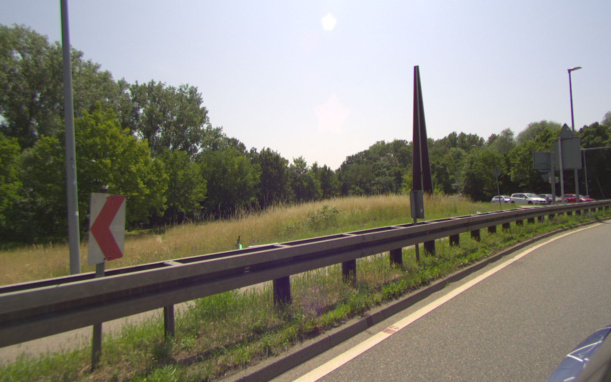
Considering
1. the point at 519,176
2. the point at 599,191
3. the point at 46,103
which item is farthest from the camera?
the point at 599,191

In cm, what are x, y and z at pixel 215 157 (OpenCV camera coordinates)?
(-1615, -583, 6212)

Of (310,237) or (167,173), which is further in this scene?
(167,173)

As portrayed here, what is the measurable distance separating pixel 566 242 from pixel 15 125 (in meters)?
68.0

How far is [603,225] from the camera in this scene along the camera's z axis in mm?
14424

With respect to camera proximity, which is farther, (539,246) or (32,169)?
(32,169)

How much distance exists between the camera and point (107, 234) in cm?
4330

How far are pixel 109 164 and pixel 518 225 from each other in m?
37.7

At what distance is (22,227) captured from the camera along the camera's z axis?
1390 inches

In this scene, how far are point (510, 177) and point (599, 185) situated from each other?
14.9 metres

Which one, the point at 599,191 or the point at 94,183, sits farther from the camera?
the point at 599,191

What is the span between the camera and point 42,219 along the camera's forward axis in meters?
38.7

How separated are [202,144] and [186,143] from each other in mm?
8689

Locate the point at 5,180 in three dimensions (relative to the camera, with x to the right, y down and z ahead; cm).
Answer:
(-3024, -99, 3457)

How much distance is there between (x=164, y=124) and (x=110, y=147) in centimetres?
4371

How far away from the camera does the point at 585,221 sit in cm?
1480

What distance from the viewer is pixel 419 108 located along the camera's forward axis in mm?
30574

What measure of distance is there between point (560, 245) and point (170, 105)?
236 feet

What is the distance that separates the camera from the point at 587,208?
17.6 meters

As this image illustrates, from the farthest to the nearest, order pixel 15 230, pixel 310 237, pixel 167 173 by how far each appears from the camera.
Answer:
pixel 167 173, pixel 15 230, pixel 310 237

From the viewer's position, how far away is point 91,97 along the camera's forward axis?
2321 inches

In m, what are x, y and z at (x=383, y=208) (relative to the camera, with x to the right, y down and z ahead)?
(3.95, 0.87, 17.98)

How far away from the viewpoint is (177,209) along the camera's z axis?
5573cm
